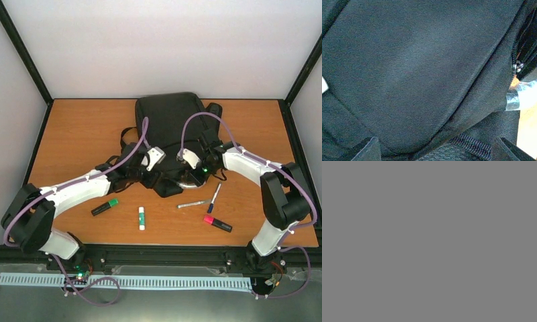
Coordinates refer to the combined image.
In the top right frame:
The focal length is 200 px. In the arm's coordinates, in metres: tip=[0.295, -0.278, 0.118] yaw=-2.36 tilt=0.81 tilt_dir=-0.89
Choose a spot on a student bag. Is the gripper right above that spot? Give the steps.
Student bag: at (417, 58)
Spot straight below the gripper: (430, 151)
Error right in the picture ≈ -0.011 m
Error up in the picture ≈ 0.057 m
Picture right, in the arm's axes = (cos(yaw), sin(yaw)) = (cos(-2.36), sin(-2.36)) = (-0.710, -0.704)
Picture up, in the arm's axes = (-sin(yaw), cos(yaw)) = (0.704, -0.710)
Move = error right × picture right + error up × picture up = -0.011 × (-0.710, -0.704) + 0.057 × (0.704, -0.710) = (0.048, -0.033) m
Goal = tip + move = (0.295, -0.278) + (0.048, -0.033) = (0.343, -0.311) m
Distance to move = √(0.048² + (-0.033)²) = 0.058 m
Lined up (within 0.02 m)? 0.058 ≥ 0.02, so no
